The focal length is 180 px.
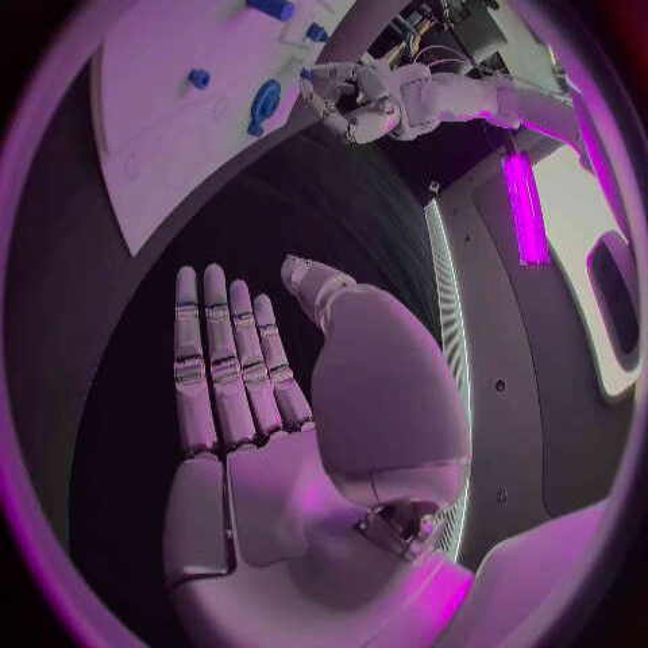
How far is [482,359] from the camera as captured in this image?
1268 millimetres

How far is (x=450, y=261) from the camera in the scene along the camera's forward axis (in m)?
1.973

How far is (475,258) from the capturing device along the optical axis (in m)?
1.664

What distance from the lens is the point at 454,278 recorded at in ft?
6.073

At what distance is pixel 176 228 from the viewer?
0.215 meters

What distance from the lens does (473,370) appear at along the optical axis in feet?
4.311

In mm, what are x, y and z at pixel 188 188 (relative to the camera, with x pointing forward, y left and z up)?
(179, 173, 143)

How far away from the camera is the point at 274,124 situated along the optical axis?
0.959 ft

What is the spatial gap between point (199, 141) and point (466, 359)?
6.714 ft

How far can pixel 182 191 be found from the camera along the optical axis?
171mm

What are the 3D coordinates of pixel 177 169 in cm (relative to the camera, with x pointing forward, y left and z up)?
(13.8, 15.8, 13.7)

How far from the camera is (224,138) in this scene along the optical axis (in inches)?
7.18

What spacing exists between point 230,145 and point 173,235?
0.140m

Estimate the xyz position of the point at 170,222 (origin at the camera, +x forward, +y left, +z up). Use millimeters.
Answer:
(205, 225, 123)
